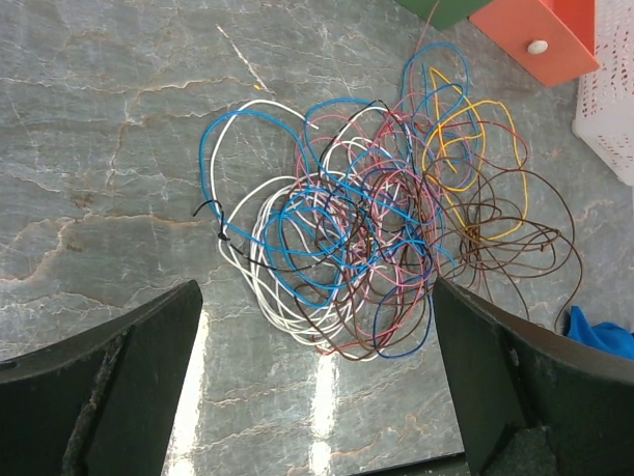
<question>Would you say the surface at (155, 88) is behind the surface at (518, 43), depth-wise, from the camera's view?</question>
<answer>no</answer>
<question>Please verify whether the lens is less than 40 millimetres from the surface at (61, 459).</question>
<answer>no</answer>
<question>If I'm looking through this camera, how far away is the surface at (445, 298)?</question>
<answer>134 millimetres</answer>
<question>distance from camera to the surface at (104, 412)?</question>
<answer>83 millimetres</answer>
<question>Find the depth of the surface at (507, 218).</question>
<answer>457 millimetres</answer>
